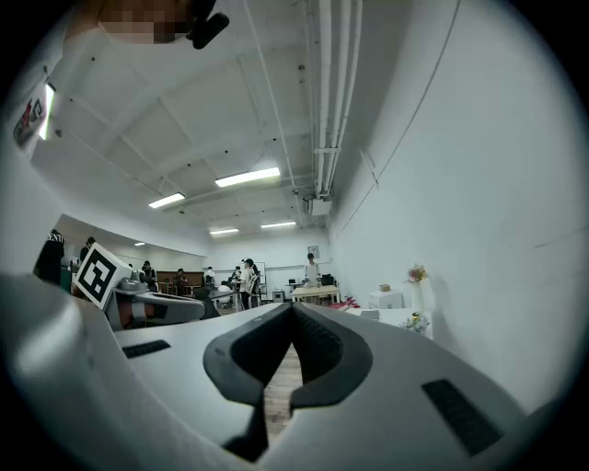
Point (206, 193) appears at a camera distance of 3.770 m.
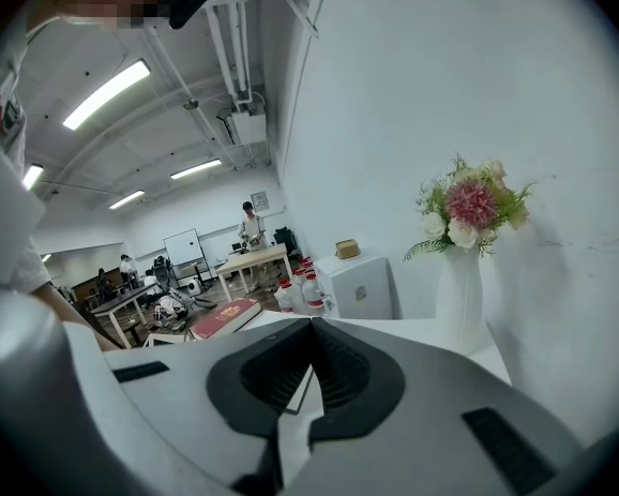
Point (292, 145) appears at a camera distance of 1.826 m.
